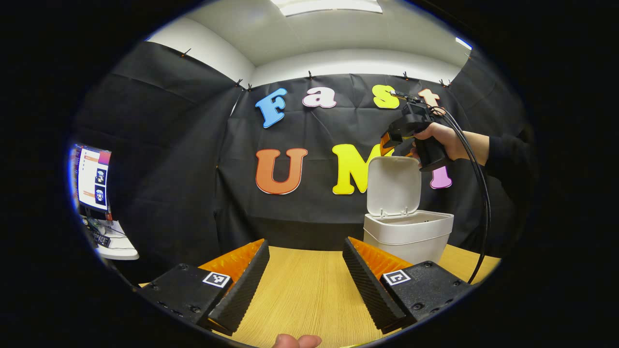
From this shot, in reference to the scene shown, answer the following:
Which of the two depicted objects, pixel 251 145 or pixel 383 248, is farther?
pixel 251 145

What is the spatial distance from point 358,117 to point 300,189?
0.58 metres

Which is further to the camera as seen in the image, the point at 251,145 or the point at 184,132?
the point at 251,145

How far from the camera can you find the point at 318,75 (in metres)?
0.90

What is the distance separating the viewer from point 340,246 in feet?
2.27

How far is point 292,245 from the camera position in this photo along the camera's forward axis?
28.63 inches

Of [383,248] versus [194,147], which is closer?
[383,248]

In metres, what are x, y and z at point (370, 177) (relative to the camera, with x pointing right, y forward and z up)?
(0.181, 0.420, -0.001)

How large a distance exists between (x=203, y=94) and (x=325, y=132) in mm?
825

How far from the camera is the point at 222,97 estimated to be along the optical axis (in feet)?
2.67

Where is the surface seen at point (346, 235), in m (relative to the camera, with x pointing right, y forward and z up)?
(0.190, 0.697, -0.327)

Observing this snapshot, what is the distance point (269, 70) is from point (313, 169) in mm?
1367

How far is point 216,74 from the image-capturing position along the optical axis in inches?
27.98

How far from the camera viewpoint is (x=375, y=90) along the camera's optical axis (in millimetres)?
813

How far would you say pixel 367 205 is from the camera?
417 millimetres

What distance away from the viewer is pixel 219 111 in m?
0.81

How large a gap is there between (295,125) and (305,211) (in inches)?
21.43

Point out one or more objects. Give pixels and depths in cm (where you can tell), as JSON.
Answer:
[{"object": "lit computer screen", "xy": [92, 176]}, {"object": "small white table", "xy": [116, 249]}, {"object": "wooden worktop", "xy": [304, 290], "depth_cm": 34.9}, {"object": "long ceiling light", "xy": [329, 6]}]
